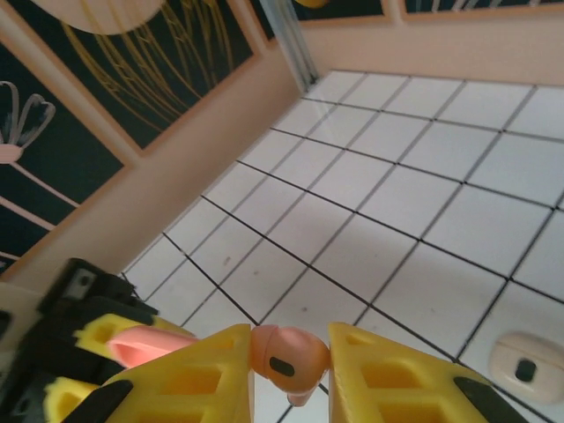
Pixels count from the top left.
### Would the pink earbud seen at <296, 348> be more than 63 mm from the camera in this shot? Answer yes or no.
yes

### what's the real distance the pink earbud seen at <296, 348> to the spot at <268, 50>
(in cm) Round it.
It comes to 77 cm.

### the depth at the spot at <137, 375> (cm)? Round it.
It's 7 cm away.

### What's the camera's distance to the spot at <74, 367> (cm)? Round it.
Around 16 cm.

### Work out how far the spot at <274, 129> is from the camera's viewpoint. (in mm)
That's 714 mm.

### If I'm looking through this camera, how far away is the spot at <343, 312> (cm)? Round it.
Roughly 40 cm from the viewpoint.

